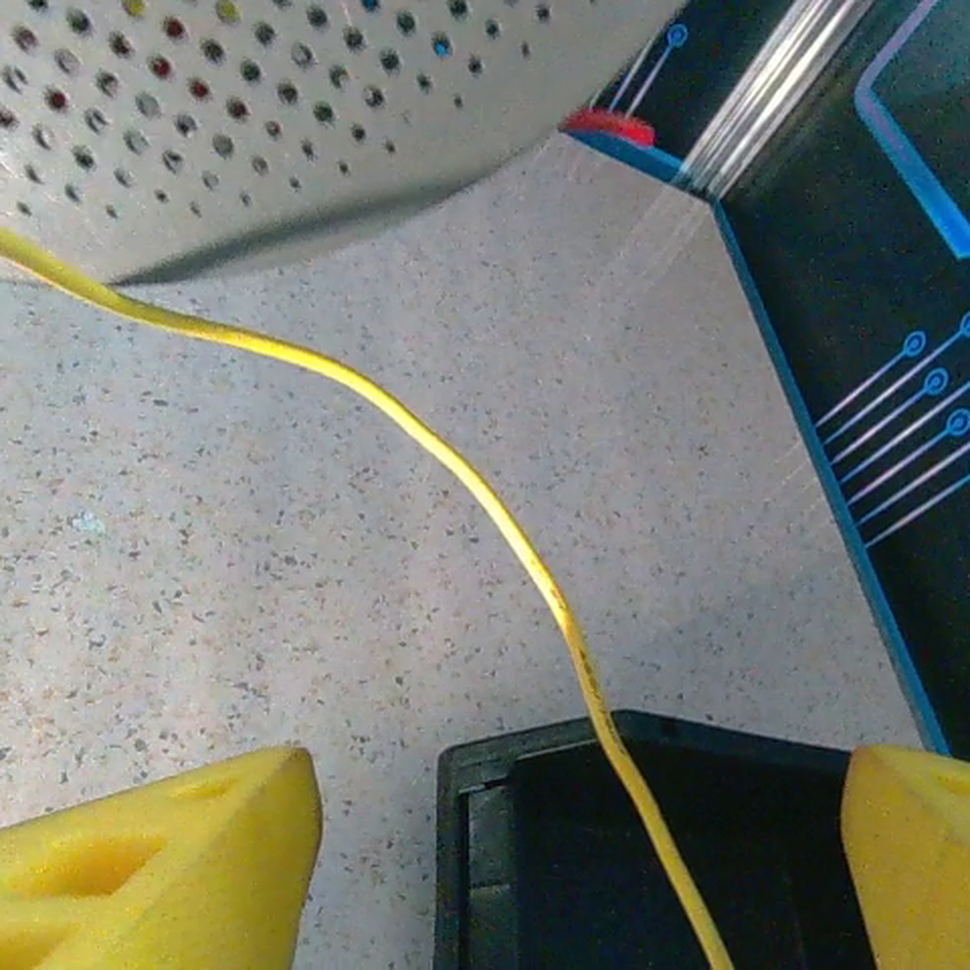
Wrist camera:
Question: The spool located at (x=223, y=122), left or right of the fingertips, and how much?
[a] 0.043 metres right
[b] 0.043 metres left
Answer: [b] 0.043 metres left

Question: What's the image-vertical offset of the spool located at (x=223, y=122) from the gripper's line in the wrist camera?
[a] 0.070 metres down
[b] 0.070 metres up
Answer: [b] 0.070 metres up

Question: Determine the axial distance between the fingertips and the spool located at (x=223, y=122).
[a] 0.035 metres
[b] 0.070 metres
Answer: [a] 0.035 metres

